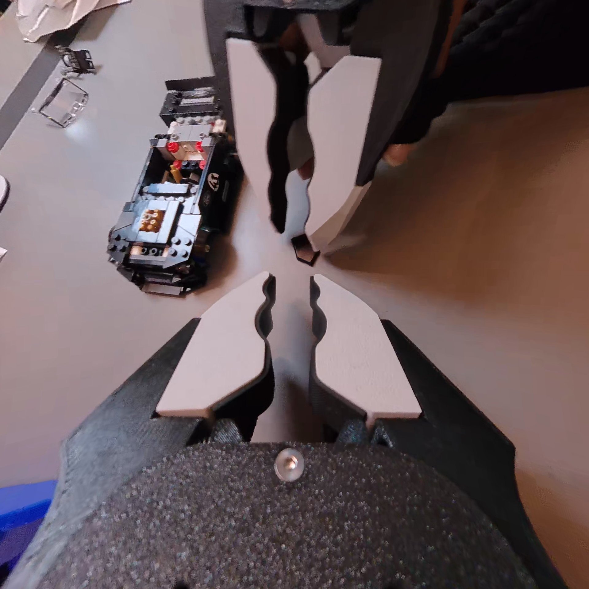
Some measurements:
[request] Given pixel column 462, row 575 and pixel column 48, row 359, return the one closer to the camera.
1. pixel column 48, row 359
2. pixel column 462, row 575
[reply] 2
[request] For this photo, is pixel column 251, row 25 or pixel column 302, row 259 closer to the camera?
1. pixel column 302, row 259
2. pixel column 251, row 25
[reply] 2
[request] How far does the camera sit from pixel column 1, row 556?
1. 7.3 centimetres
2. 15.1 centimetres
[reply] 2
[request] please estimate depth for pixel column 218, row 313
1. 9.5 centimetres
2. 5.0 centimetres
[reply] 1
[request] How much distance separates the camera from pixel column 518, row 3?
1. 3.1 centimetres
2. 9.5 centimetres
3. 16.7 centimetres
4. 5.4 centimetres
[reply] 3
